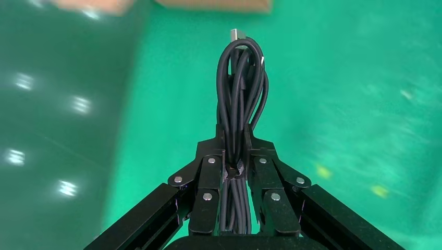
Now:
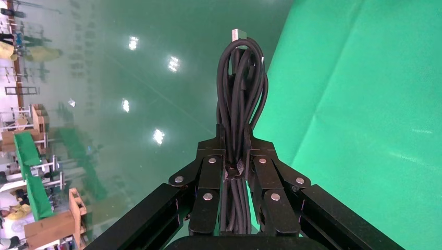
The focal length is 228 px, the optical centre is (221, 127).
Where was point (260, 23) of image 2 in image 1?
[115, 63]
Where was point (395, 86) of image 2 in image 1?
hidden
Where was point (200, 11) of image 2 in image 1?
[55, 51]
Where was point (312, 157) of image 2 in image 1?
hidden
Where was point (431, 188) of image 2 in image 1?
hidden
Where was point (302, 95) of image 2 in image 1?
[161, 134]
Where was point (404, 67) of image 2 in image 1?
hidden
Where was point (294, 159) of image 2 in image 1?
hidden
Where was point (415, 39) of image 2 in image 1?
hidden
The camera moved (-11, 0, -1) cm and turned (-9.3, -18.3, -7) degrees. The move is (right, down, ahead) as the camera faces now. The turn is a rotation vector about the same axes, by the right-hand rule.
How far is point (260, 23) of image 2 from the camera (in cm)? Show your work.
In image 1: (115, 63)
Lens distortion: small
Corrected for the turn = (115, 63) rotated by (9.3, 18.3, 7) degrees = (201, 20)
Disparity in x = 201 - 260 = -59 px
Pixels from centre = 201 - 221 = -20 px
Depth = (focal length * move right - pixels from centre * move ahead) / disparity = (228 * (-11) - (-20) * (-1)) / (-59) = (-2508 - 20) / (-59) = -2528 / (-59) = 42.8 cm
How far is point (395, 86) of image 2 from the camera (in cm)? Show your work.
In image 1: hidden, so can't triangulate
Estimated depth ~ 29.4 cm
